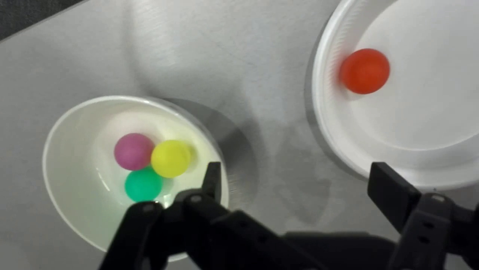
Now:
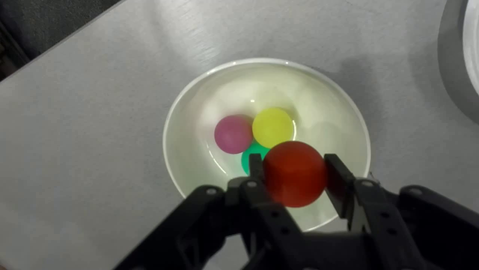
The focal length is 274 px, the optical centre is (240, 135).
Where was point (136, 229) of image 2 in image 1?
[38, 249]
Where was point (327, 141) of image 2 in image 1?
hidden
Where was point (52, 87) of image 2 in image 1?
out of view
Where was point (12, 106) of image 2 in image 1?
out of view
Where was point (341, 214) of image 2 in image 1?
on the gripper
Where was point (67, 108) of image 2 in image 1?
out of view
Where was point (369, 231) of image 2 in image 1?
on the gripper
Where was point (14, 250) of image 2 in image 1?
out of view
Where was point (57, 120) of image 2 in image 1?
out of view
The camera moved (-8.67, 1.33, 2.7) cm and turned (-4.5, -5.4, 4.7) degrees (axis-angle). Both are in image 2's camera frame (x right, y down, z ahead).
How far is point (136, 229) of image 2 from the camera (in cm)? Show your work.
In image 1: (38, 249)
Lens distortion: small
Corrected for the turn = (38, 249) rotated by (4.5, 5.4, -4.7) degrees = (89, 232)
Parallax in x = 89 - 136 = -47 px
Pixels from centre = 89 - 240 = -151 px
Depth = (focal length * move right - pixels from centre * move ahead) / parallax = (274 * (-8.67) - (-151) * 2.7) / (-47) = (-2375.58 - (-407.7)) / (-47) = -1967.88 / (-47) = 41.9 cm
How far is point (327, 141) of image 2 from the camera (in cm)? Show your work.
In image 1: hidden, so can't triangulate
Depth ≈ 27.7 cm
